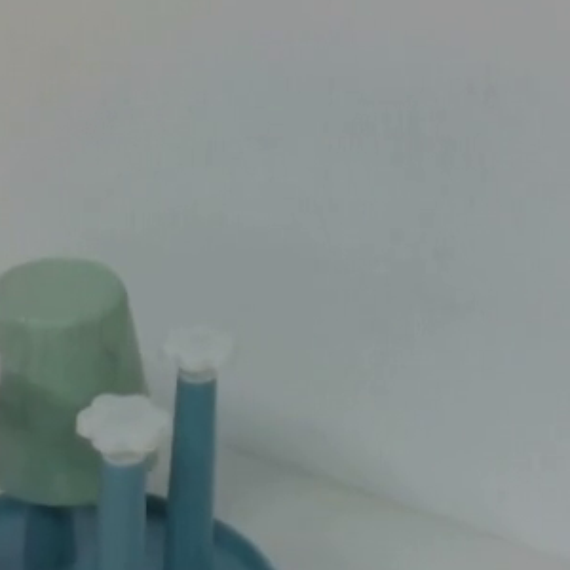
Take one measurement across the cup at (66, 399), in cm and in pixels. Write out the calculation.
Physical size: about 9.2 cm
Edges: (61, 258), (70, 503)
Apparent size = sqrt((70 - 61)^2 + (503 - 258)^2) = 245 px
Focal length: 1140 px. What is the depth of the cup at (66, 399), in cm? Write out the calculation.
Depth = focal length * physical size / apparent size = 1140 * 9.2 / 245 = 42.8 cm
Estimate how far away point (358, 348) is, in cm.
55.4
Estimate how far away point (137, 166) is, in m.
0.564
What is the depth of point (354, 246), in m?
0.529
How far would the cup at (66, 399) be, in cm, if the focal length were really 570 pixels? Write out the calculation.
Depth = focal length * physical size / apparent size = 570 * 9.2 / 245 = 21.4 cm
